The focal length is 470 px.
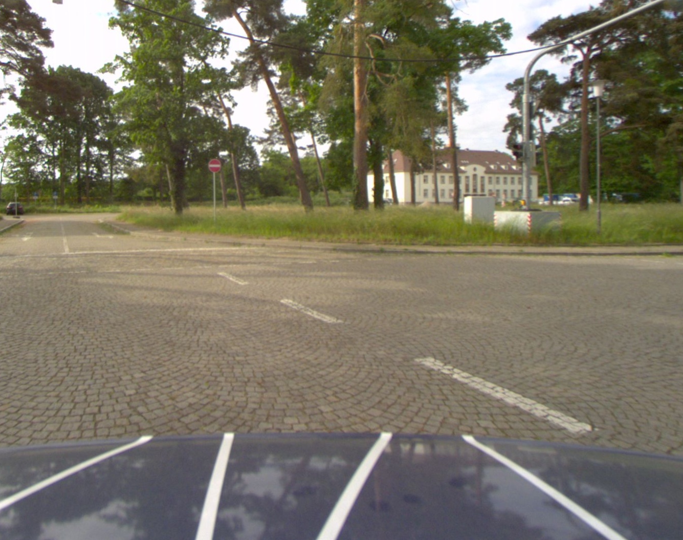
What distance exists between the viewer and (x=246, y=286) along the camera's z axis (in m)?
9.07

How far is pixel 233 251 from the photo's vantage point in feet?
51.9

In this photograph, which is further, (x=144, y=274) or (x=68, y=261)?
(x=68, y=261)

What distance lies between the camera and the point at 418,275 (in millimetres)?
11421

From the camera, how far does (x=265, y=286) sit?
30.2 feet

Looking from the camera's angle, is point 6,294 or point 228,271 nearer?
point 6,294

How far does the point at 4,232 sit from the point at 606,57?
35156mm

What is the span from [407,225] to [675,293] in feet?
27.2

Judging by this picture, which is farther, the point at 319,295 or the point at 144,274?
the point at 144,274

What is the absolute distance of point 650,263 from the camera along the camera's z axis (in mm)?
14912

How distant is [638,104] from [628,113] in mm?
1074

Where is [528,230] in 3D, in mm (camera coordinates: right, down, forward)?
(5792, -1437, 17216)

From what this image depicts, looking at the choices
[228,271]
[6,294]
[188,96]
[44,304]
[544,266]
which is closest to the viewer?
[44,304]

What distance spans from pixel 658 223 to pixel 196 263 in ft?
52.2

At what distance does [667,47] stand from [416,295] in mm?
29208

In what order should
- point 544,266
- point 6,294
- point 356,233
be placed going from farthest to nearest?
point 356,233, point 544,266, point 6,294

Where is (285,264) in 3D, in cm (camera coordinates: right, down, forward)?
(-161, -14, 1265)

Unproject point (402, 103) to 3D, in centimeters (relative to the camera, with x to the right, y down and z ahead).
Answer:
(209, -616, 1752)

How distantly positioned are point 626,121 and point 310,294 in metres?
30.9

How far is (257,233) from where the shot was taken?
1941 centimetres

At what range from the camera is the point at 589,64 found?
29.4 m

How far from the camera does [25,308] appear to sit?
252 inches

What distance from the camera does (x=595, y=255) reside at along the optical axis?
633 inches
